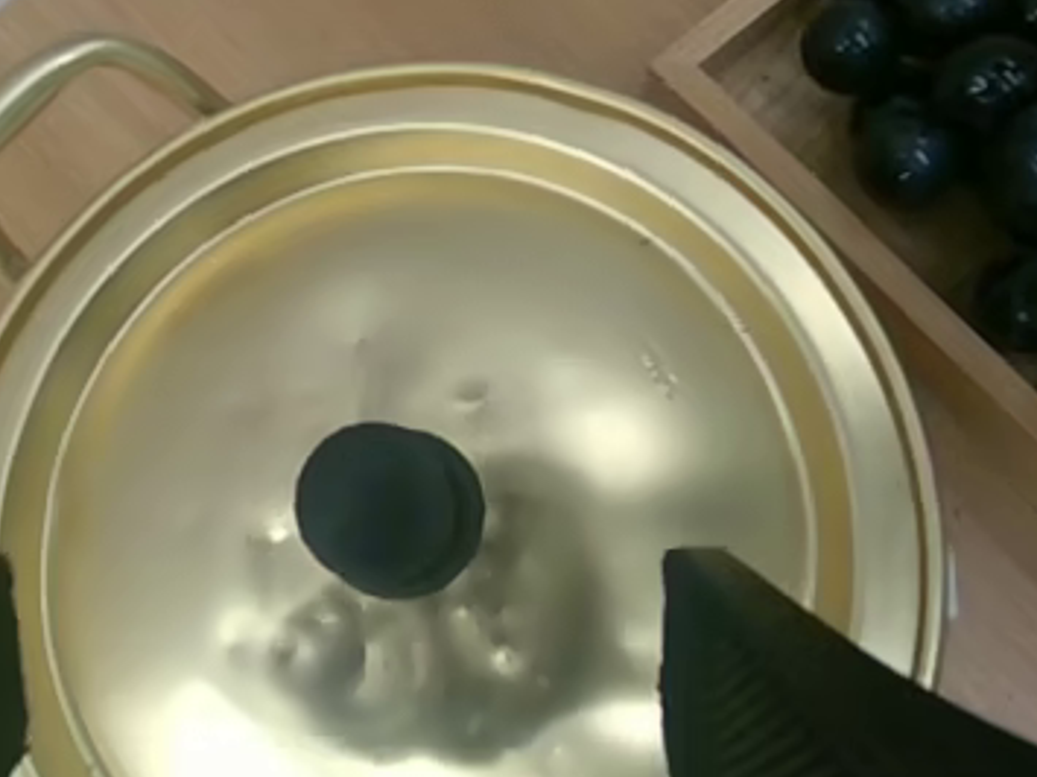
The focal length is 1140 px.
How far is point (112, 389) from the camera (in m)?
0.210
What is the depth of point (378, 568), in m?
0.164
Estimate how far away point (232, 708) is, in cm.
18.7
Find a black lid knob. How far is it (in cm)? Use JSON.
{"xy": [389, 498], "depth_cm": 16.4}
